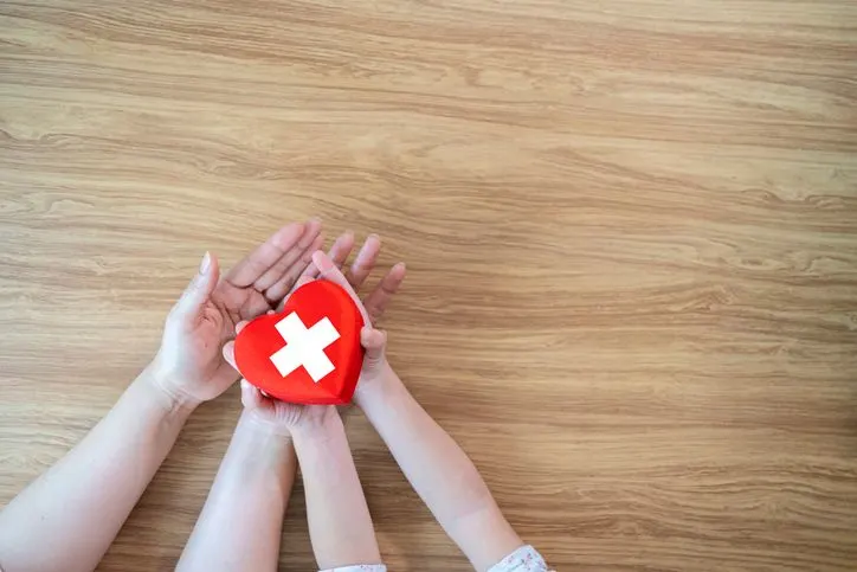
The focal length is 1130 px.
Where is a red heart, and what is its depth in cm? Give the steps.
Position in the image: (305, 347)
Endpoints: (250, 381), (360, 314)
Span in the image = sqrt((360 - 250)^2 + (381 - 314)^2) = 129 px
Actual span ≈ 9.9 cm
Distance from the camera = focal length * actual span / span in the image = 1130 * 9.9 / 129 = 86.7 cm
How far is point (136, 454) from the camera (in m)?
0.936
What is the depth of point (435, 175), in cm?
103.6
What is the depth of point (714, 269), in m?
1.038
